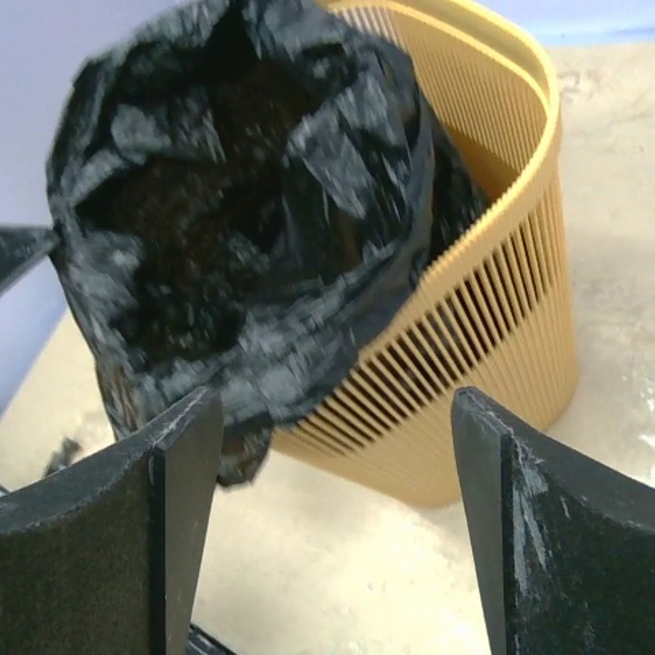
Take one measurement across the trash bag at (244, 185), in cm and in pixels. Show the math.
Actual span ~ 19.8 cm
Opposite edges: (96, 363), (370, 35)
Span in the image = sqrt((370 - 96)**2 + (363 - 35)**2) = 427 px
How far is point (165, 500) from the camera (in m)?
0.100
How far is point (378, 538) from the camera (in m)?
0.500
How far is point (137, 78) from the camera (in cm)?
35.1
